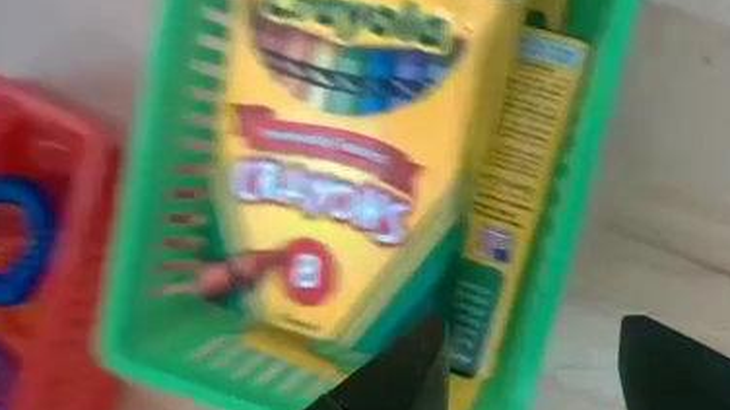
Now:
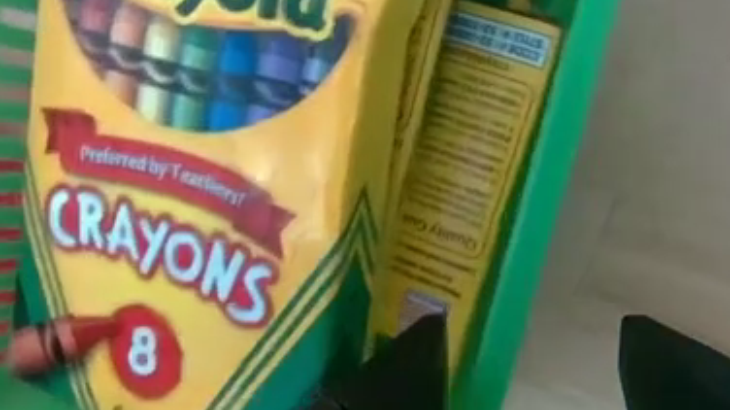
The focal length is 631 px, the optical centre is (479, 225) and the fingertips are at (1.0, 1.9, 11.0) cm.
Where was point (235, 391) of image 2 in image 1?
[380, 294]
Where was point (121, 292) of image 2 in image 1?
[290, 230]
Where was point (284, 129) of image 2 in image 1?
[416, 112]
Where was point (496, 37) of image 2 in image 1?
[544, 50]
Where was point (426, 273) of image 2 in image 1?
[497, 212]
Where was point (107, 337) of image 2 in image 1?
[276, 263]
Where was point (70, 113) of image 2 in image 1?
[253, 107]
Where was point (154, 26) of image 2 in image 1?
[320, 47]
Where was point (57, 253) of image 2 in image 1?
[239, 206]
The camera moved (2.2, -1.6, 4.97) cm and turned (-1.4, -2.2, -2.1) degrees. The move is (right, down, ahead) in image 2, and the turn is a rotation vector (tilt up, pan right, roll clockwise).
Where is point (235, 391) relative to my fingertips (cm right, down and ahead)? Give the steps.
Same point in image 1: (380, 294)
Lens distortion: small
Corrected for the turn = (380, 294) rotated by (1.4, 2.2, 2.1) degrees = (403, 275)
Parallax in x = 403 − 235 = 168 px
Pixels from centre = 403 − 479 = -76 px
Depth = (focal length × move right − pixels from centre × move ahead) ÷ parallax = (631 × 2.2 − (-76) × 4.97) ÷ 168 = (1388.2 − (-377.72)) ÷ 168 = 1765.92 ÷ 168 = 10.5 cm
Right of the camera = (x − centre x) × depth ÷ focal length = (235 − 479) × 10.5 ÷ 631 = -4.1 cm
Down from the camera = (y − centre y) × depth ÷ focal length = (391 − 225) × 10.5 ÷ 631 = 2.8 cm
Offset = (right, down, depth) − fingertips = (-4.1, 2.8, 10.5) − (1.0, 1.9, 11.0) = (-5.1, 0.9, -0.5) cm
Between the fingers? no
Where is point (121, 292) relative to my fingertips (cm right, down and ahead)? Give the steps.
Same point in image 1: (290, 230)
Lens distortion: small
Corrected for the turn = (290, 230) rotated by (1.4, 2.2, 2.1) degrees = (316, 208)
Parallax in x = 316 − 121 = 195 px
Pixels from centre = 316 − 479 = -163 px
Depth = (focal length × move right − pixels from centre × move ahead) ÷ parallax = (631 × 2.2 − (-163) × 4.97) ÷ 195 = (1388.2 − (-810.11)) ÷ 195 = 2198.31 ÷ 195 = 11.3 cm
Right of the camera = (x − centre x) × depth ÷ focal length = (121 − 479) × 11.3 ÷ 631 = -6.4 cm
Down from the camera = (y − centre y) × depth ÷ focal length = (292 − 225) × 11.3 ÷ 631 = 1.2 cm
Offset = (right, down, depth) − fingertips = (-6.4, 1.2, 11.3) − (1.0, 1.9, 11.0) = (-7.4, -0.7, 0.3) cm
Between the fingers? no
